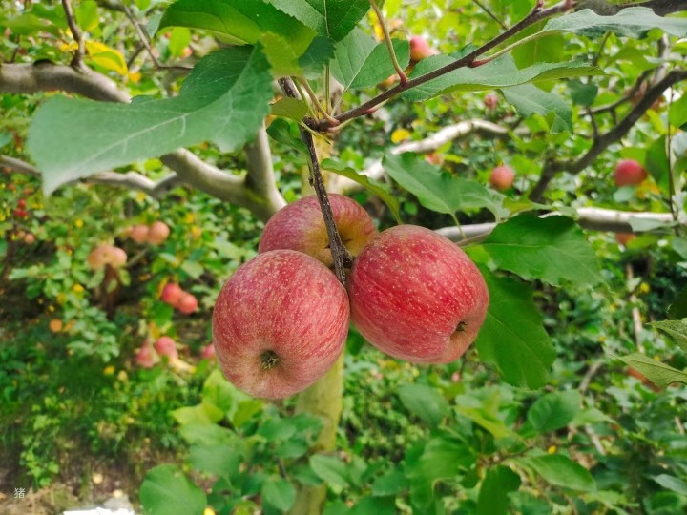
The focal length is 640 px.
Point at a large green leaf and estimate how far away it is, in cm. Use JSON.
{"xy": [154, 123], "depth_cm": 22.9}
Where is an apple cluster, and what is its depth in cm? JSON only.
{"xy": [320, 310], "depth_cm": 33.3}
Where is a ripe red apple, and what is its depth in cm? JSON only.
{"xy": [280, 324], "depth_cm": 33.3}
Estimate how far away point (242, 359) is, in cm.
34.7
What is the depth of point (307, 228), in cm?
39.2
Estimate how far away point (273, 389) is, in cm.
36.7
